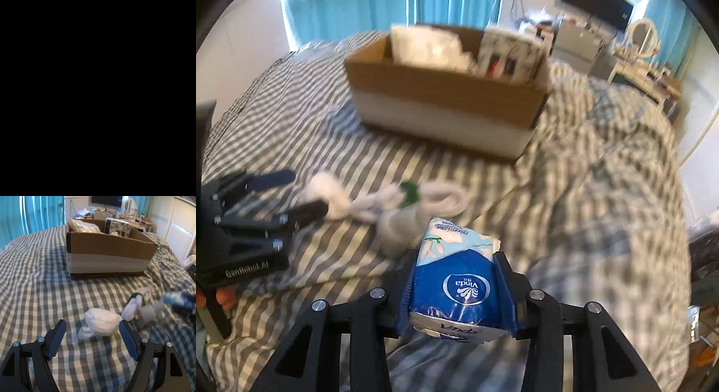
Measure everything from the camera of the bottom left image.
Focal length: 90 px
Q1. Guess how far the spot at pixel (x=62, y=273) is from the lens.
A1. Looks like 8.4 in.

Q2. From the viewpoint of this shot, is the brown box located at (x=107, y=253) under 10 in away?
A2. yes

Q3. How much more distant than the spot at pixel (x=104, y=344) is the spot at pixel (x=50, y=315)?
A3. by 1.0 in

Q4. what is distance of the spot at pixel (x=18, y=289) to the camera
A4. It's about 6.4 in away.

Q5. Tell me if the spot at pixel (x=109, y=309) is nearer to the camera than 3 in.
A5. no

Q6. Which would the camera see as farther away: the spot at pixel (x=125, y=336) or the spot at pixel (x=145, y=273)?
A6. The more distant is the spot at pixel (x=145, y=273).

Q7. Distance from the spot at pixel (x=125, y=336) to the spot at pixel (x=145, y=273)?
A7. I get 9.3 in.

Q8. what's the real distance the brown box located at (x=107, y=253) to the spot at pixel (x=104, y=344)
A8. 6.3 in

